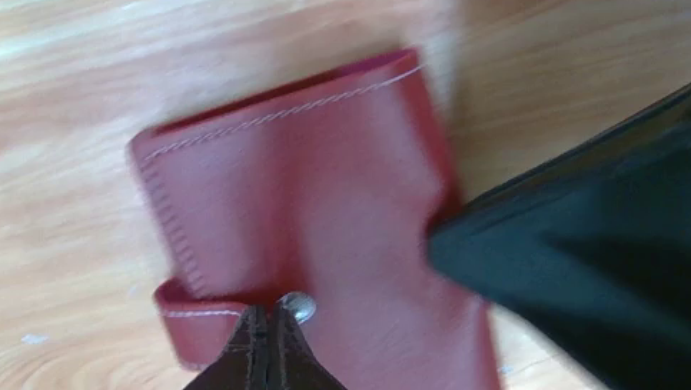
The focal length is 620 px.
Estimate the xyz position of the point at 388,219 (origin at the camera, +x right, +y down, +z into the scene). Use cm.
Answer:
(1.0, 0.6, 15.5)

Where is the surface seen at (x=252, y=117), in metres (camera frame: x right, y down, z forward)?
(-0.023, -0.019, 0.152)

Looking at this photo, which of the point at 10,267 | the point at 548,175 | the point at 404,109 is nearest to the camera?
the point at 548,175

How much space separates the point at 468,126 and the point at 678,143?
67mm

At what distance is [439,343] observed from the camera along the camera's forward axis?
0.165 meters

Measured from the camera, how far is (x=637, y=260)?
0.382 feet

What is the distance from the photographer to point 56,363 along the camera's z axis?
0.183 meters

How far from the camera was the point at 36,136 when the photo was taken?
0.161m

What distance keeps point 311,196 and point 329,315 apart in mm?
32

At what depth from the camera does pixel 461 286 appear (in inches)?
6.35

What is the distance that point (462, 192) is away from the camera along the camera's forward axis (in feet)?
0.556

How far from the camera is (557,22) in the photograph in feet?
0.515

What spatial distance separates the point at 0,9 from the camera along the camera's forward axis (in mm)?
150

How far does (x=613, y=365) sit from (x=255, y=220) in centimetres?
8.5

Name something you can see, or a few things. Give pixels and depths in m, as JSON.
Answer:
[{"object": "card holder", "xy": [328, 200], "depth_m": 0.154}]

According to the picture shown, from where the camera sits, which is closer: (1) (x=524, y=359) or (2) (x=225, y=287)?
(2) (x=225, y=287)

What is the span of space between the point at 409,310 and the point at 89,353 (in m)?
0.100
